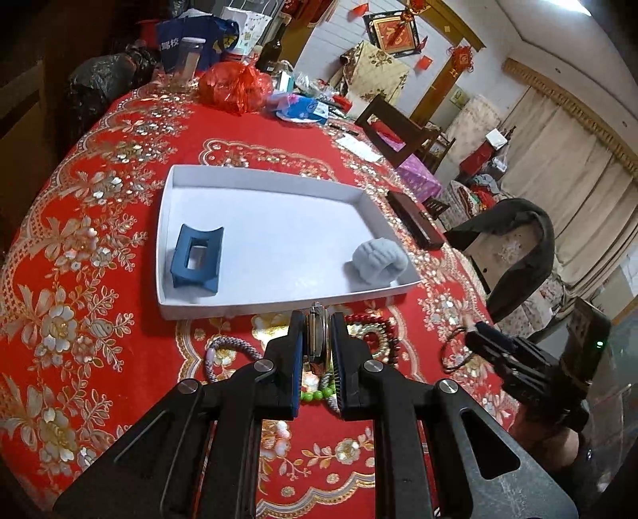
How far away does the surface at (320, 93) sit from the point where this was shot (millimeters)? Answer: Its depth is about 894 millimeters.
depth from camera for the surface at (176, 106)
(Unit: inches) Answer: 17.5 inches or so.
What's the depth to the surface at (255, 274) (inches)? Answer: 10.5 inches.
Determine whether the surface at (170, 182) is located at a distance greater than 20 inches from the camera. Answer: no
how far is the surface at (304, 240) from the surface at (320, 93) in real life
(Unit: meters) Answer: The distance is about 0.903 meters.
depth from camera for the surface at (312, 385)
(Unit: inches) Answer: It's roughly 8.5 inches from the lens.
